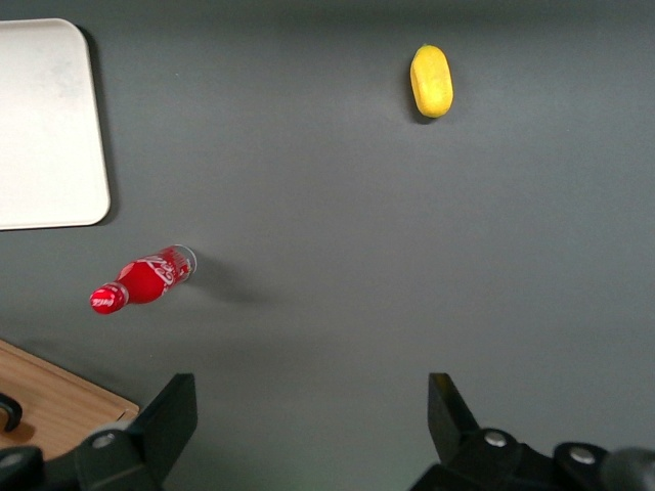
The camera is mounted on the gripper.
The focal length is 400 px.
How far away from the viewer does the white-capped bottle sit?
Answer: not in frame
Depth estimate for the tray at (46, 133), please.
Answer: 52.6 cm
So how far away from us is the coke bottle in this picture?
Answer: 43.1 cm
